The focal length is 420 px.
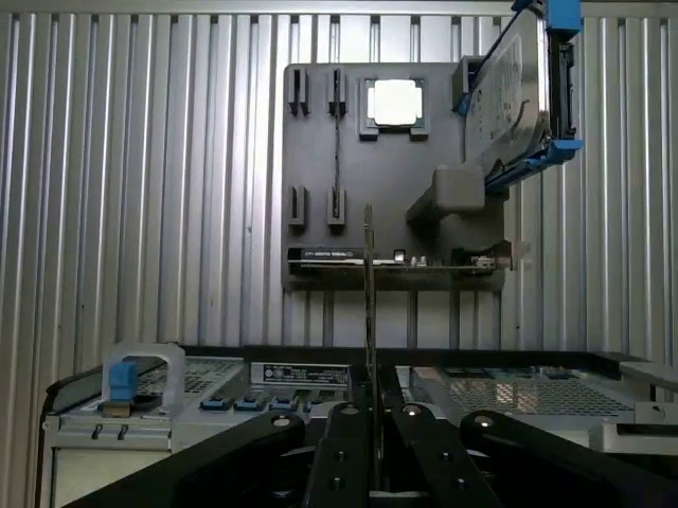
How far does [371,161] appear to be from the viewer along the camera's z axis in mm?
389

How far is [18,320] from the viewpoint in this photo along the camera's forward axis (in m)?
0.391

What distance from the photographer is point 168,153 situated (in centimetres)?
40.3

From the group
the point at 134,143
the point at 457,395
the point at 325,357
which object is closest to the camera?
the point at 457,395

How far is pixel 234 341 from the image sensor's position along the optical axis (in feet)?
1.282

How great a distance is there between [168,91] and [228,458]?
0.409 m

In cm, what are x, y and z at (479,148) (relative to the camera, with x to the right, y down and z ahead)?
(11.7, -9.1, 34.4)

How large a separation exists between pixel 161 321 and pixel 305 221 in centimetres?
16.5

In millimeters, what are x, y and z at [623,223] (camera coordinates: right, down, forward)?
(271, -33, 393)

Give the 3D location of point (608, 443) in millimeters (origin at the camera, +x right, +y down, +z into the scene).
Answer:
(153, 105, 233)

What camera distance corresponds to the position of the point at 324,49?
40.4 cm

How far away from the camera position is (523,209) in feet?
1.298

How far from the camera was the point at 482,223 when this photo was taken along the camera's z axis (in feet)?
1.263

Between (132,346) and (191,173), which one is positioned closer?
(132,346)

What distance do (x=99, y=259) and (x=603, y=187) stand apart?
48.7 cm

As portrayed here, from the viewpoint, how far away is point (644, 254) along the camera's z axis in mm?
390

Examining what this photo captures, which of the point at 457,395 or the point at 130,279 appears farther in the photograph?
the point at 130,279

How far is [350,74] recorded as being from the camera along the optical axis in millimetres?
394

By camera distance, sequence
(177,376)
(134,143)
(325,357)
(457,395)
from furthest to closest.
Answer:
(134,143) > (325,357) > (457,395) > (177,376)

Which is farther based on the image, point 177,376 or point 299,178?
point 299,178

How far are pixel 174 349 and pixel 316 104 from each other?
25.7cm

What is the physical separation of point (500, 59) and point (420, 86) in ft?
0.303

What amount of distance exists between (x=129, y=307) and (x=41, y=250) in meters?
0.103
